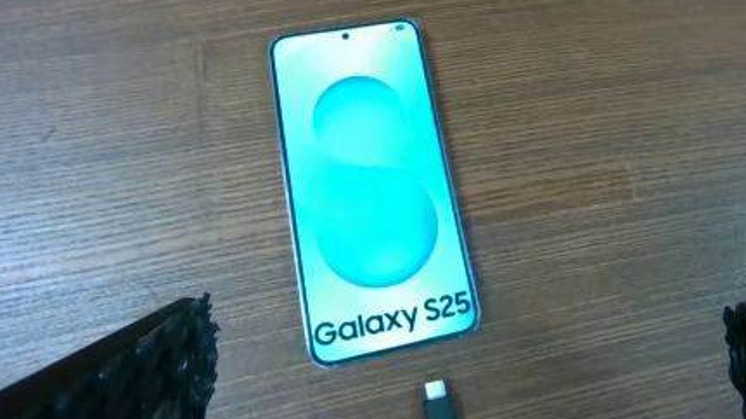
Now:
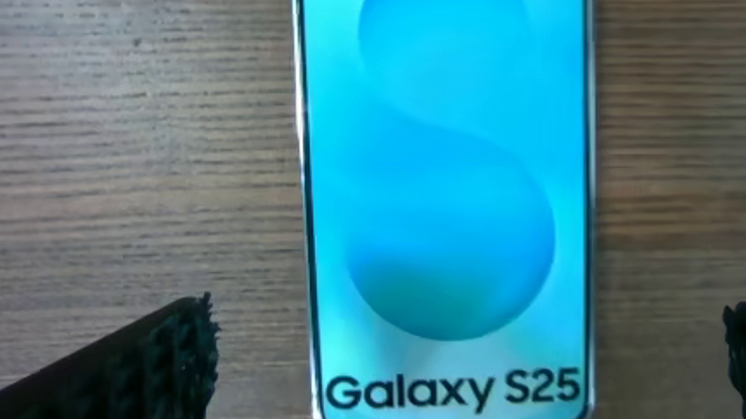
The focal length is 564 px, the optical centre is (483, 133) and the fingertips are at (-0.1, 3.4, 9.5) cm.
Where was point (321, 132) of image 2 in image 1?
[297, 178]
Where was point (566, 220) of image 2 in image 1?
[442, 206]
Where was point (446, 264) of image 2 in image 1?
[377, 240]
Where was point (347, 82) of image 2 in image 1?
[309, 149]
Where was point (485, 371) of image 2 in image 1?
[411, 303]
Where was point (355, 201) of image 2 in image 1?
[321, 213]
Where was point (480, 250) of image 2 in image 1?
[395, 229]
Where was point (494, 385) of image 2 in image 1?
[417, 311]
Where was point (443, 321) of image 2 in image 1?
[381, 275]
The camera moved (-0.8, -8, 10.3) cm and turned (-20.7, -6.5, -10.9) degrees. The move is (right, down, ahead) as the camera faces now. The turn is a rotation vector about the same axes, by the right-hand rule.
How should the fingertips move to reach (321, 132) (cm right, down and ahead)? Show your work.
Match in image 1: (297, 178)
Lens distortion: small
Without the rotation = (297, 178) rotated by (20.7, 6.5, 10.9) degrees = (373, -59)
Shift in y = -59 − 132 = -191 px
Pixels from centre = -59 − 133 = -192 px
Depth = (focal length × move down − pixels from centre × move ahead) / shift = (564 × (-8) − (-192) × 10.3) / (-191) = (-4512 − (-1977.6)) / (-191) = -2534.4 / (-191) = 13.3 cm
Right of the camera = (x − centre x) × depth / focal length = (321 − 483) × 13.3 / 564 = -3.8 cm
Down from the camera = (y − centre y) × depth / focal length = (132 − 133) × 13.3 / 564 = 0.0 cm
From the fingertips = (right, down, depth) − fingertips = (-3.8, 0.0, 13.3) − (-0.1, 3.4, 9.5) = (-3.7, -3.4, 3.8) cm
Would the fingertips close on that exact spot? no
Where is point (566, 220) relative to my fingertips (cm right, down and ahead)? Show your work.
Match in image 1: (442, 206)
Lens distortion: small
Without the rotation = (442, 206) rotated by (20.7, 6.5, 10.9) degrees = (513, -3)
Shift in y = -3 − 220 = -223 px
Pixels from centre = -3 − 133 = -136 px
Depth = (focal length × move down − pixels from centre × move ahead) / shift = (564 × (-8) − (-136) × 10.3) / (-223) = (-4512 − (-1400.8)) / (-223) = -3111.2 / (-223) = 14.0 cm
Right of the camera = (x − centre x) × depth / focal length = (566 − 483) × 14.0 / 564 = 2.1 cm
Down from the camera = (y − centre y) × depth / focal length = (220 − 133) × 14.0 / 564 = 2.2 cm
From the fingertips = (right, down, depth) − fingertips = (2.1, 2.2, 14.0) − (-0.1, 3.4, 9.5) = (2.2, -1.2, 4.5) cm
Would the fingertips close on that exact spot? no
